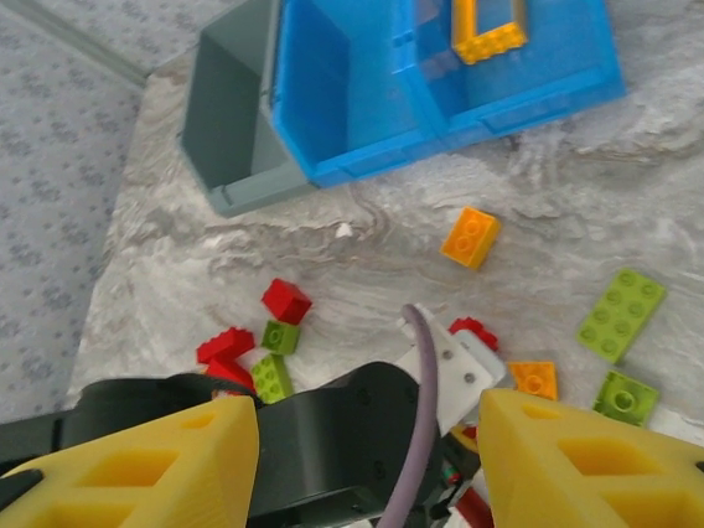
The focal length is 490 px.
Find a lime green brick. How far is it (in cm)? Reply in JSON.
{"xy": [633, 295], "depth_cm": 33.7}
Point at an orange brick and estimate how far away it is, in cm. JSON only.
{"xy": [467, 243], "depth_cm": 42.0}
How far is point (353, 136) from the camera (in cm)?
56.9
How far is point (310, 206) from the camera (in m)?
0.578
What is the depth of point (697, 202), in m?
0.349
